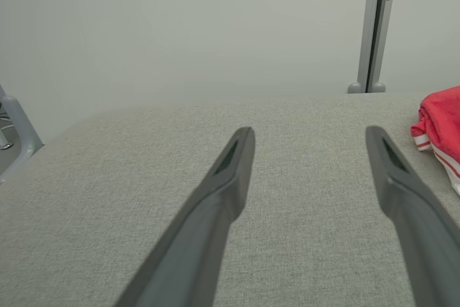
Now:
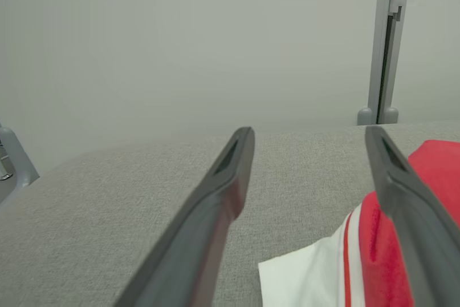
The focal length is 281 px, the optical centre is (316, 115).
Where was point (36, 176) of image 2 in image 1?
[40, 144]
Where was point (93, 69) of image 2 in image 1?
[96, 40]
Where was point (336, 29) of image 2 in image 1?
[329, 6]
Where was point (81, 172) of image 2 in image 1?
[101, 126]
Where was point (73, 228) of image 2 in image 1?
[105, 166]
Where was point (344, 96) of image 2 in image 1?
[335, 70]
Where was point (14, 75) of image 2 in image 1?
[18, 43]
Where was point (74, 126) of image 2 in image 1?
[77, 95]
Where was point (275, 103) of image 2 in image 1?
[270, 76]
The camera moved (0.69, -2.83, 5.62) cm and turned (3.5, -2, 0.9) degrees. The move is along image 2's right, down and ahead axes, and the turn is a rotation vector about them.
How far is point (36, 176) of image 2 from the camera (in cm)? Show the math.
In image 1: (40, 144)
Lens distortion: too large to triangulate
Depth ≈ 76.6 cm
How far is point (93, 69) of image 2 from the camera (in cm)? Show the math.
In image 1: (96, 40)
Lens distortion: too large to triangulate
Depth ≈ 65.3 cm
